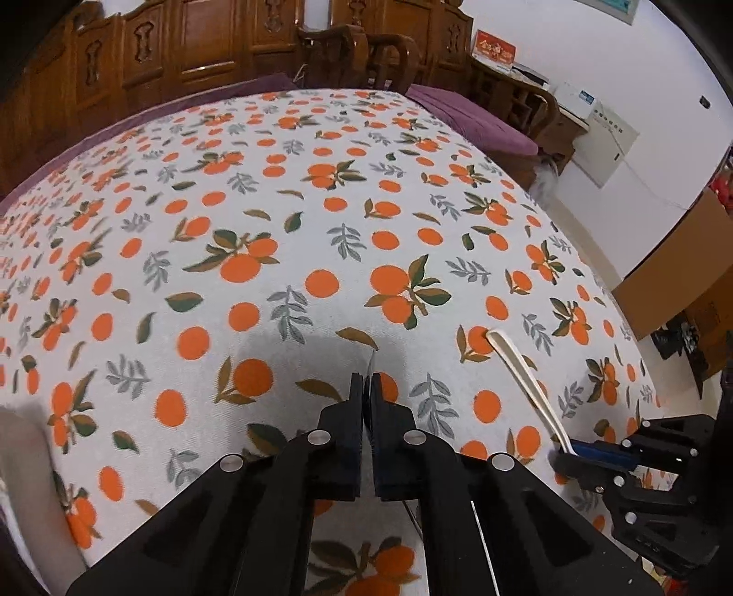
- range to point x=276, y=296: 17 cm
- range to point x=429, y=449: 7 cm
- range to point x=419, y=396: 15 cm
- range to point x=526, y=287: 21 cm
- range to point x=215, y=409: 12 cm
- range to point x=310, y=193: 22 cm
